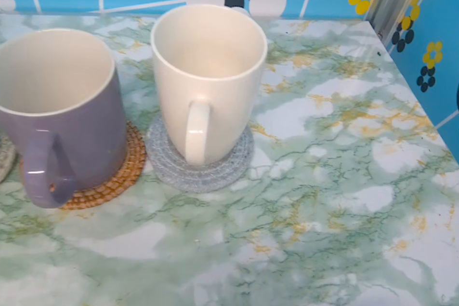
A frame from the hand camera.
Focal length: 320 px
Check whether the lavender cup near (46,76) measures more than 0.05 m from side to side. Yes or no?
yes
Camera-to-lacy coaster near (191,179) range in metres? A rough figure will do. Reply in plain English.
The depth is 0.28 m.
